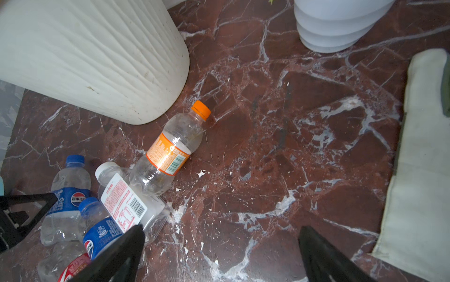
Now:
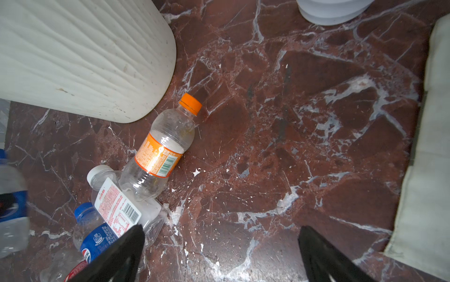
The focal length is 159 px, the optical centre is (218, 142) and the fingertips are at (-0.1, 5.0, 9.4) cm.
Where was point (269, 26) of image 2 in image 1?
[273, 49]
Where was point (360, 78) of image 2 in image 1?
[351, 98]
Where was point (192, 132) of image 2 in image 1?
[199, 136]
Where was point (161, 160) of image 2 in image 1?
[171, 158]
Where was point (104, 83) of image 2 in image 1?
[126, 85]
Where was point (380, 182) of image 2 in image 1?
[368, 189]
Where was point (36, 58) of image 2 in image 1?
[77, 59]
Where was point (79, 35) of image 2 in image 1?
[114, 43]
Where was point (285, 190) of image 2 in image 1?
[284, 193]
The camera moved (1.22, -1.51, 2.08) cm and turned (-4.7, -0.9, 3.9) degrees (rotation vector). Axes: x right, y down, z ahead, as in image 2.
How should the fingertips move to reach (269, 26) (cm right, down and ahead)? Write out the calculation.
In image 1: (273, 49)
Lens distortion: small
Without the rotation = (273, 49) rotated by (4.7, 0.9, -3.9) degrees = (272, 26)
Disparity in x = 272 − 269 = 3 px, too small to triangulate
Depth ≈ 23.8 cm
Right of the camera ≈ 7.6 cm
Down from the camera ≈ -16.3 cm
Offset = (right, down, depth) − fingertips = (7.6, -16.3, 23.8) − (-0.1, 5.0, 9.4) = (7.7, -21.3, 14.4) cm
Is that point where the fingertips would close? no
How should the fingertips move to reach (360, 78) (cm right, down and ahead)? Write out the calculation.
In image 1: (351, 98)
Lens distortion: small
Without the rotation = (351, 98) rotated by (4.7, 0.9, -3.9) degrees = (355, 73)
Disparity in x = 355 − 360 = -5 px, too small to triangulate
Depth ≈ 18.7 cm
Right of the camera ≈ 16.8 cm
Down from the camera ≈ -7.1 cm
Offset = (right, down, depth) − fingertips = (16.8, -7.1, 18.7) − (-0.1, 5.0, 9.4) = (16.9, -12.1, 9.3) cm
Is that point where the fingertips would close? no
